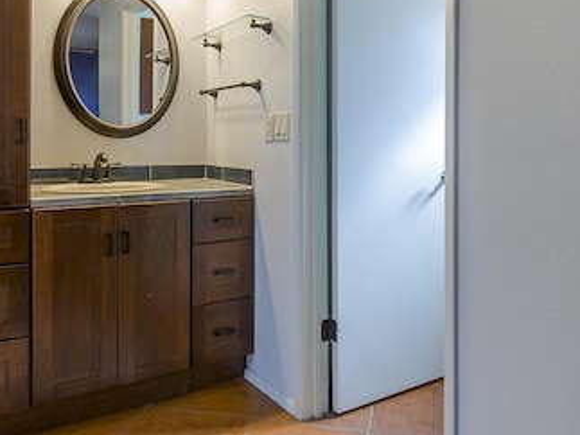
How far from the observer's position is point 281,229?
223cm

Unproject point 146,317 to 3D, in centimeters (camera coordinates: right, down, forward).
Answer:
(-58, 39, 221)

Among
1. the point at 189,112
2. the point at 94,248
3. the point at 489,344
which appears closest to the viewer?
the point at 489,344

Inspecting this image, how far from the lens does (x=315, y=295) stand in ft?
6.98

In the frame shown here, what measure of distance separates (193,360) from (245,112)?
1.12 metres

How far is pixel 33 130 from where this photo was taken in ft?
7.95

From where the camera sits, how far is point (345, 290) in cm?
217

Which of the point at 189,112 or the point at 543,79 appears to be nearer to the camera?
the point at 543,79

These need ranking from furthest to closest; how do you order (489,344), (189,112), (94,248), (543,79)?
(189,112) > (94,248) > (489,344) > (543,79)

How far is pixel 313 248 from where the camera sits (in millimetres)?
2102

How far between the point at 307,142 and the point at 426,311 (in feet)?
3.17

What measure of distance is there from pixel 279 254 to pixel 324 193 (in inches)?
13.7

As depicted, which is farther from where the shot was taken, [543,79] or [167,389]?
[167,389]

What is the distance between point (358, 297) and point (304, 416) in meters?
0.50

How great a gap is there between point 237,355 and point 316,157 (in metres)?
0.99

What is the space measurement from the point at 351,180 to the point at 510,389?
40.7 inches

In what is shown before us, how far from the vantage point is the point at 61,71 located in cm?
242

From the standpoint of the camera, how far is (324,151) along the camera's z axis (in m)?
2.09

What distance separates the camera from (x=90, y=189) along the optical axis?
2.22 meters

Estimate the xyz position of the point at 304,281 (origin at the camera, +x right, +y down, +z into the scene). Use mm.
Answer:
(59, 241, 2116)

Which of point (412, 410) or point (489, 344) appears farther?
point (412, 410)

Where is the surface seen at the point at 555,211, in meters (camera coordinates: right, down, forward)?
(0.58, -0.02, 1.15)

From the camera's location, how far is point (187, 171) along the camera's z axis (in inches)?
111
